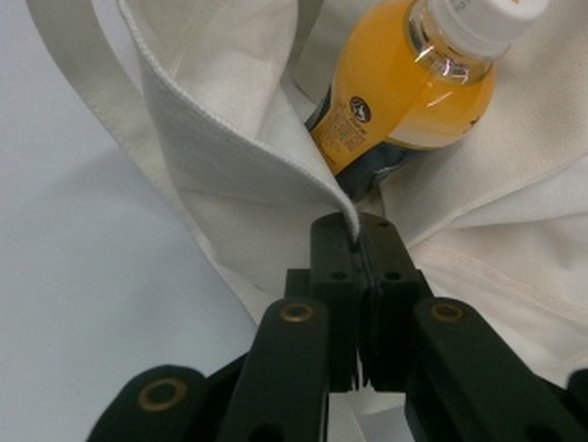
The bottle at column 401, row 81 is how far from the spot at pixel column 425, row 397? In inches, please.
4.1 inches
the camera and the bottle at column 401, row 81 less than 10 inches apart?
Yes
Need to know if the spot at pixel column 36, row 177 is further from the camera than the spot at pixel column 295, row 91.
No
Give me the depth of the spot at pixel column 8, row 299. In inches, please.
8.0 inches
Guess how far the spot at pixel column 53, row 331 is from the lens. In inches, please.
8.1 inches
